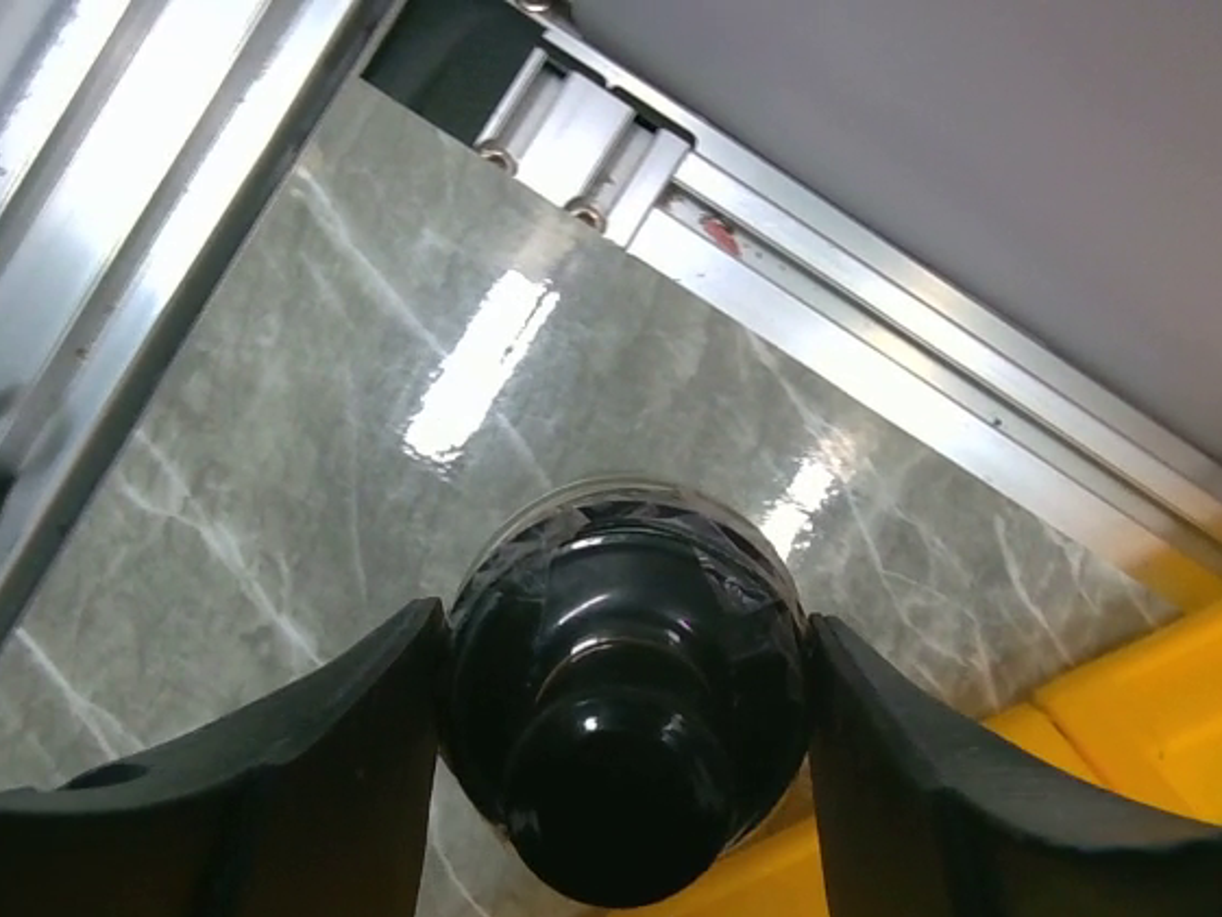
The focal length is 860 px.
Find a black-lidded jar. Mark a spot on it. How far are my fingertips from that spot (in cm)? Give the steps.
Where the fingertips would meet: at (636, 629), depth ~ 14.9 cm
Black-lidded jar: at (626, 708), depth ~ 10.0 cm
Ahead = object depth - fingertip depth = 10.0 - 14.9 = -4.9 cm
Right of the fingertips ~ 0.1 cm
Down from the fingertips ~ 0.4 cm
Total distance = sqrt(ahead**2 + right**2 + down**2) = sqrt((-4.9)**2 + 0.1**2 + 0.4**2) = 4.9 cm
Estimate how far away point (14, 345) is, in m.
0.219
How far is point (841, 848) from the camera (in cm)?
11.4
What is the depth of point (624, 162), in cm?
24.5
